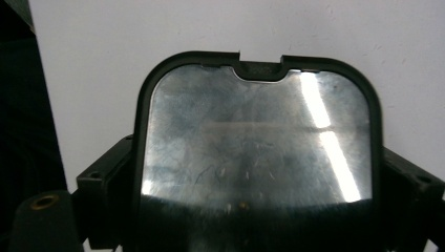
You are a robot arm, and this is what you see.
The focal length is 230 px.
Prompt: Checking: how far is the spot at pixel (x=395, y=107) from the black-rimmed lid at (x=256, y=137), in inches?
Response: about 5.6 in

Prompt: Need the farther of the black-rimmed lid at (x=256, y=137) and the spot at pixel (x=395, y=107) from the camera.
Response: the spot at pixel (x=395, y=107)

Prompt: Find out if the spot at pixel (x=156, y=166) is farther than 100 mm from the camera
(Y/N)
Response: N

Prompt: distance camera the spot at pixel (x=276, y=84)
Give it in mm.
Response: about 69 mm

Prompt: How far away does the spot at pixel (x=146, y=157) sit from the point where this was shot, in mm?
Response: about 69 mm

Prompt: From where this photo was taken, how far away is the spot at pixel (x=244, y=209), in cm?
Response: about 6.6 cm

